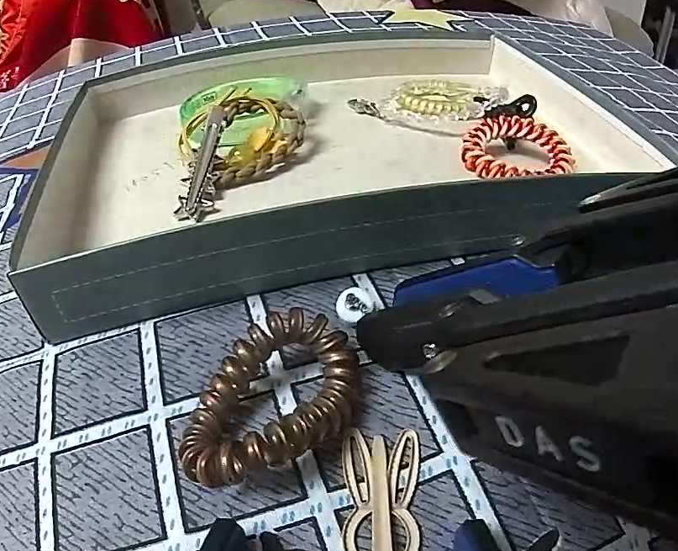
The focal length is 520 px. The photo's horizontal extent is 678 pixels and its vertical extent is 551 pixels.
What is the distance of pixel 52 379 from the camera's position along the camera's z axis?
15.8 cm

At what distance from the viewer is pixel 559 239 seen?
0.129m

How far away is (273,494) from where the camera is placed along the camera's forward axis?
0.416 ft

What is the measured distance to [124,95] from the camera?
12.25 inches

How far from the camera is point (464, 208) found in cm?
18.2

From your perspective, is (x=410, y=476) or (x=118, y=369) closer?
(x=410, y=476)

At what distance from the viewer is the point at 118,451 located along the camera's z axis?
5.39 inches

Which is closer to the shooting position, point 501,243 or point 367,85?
point 501,243

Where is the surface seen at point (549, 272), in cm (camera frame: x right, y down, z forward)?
(5.2, -0.2, 12.2)

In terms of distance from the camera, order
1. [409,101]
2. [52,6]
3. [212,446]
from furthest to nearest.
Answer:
[52,6], [409,101], [212,446]

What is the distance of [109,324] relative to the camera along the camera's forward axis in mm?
172

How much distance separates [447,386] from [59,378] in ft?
0.451

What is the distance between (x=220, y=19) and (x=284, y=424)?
34.34 inches

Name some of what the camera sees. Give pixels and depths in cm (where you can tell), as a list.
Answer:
- grey tray (260,270): 17.7 cm
- brown coil hair tie (273,405)
- beige rabbit-ear clip (382,514): 12.0 cm

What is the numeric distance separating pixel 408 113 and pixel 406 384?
192mm

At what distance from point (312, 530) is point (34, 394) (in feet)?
0.354

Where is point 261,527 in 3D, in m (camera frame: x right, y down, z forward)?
(-0.020, 0.063, 0.119)

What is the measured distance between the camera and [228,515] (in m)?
0.122
